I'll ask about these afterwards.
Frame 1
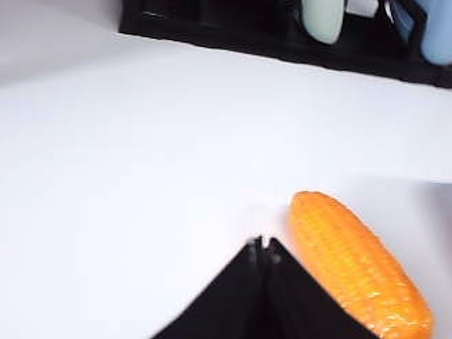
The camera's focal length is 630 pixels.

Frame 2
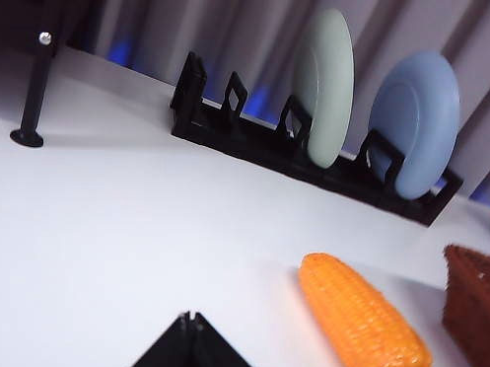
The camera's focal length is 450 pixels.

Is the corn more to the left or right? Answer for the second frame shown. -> Right.
